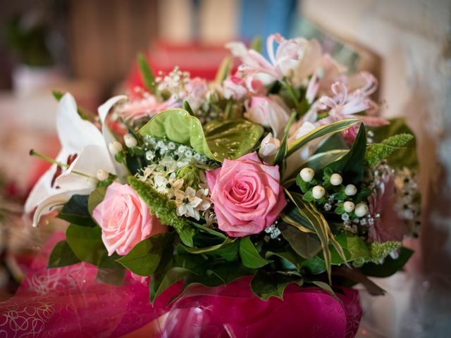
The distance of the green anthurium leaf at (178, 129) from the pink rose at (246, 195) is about 0.078 m.
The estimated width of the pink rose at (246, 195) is 0.058 m.
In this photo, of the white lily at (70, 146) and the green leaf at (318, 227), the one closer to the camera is the green leaf.
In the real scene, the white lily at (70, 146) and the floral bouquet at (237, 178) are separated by 0.175 m, point to point.
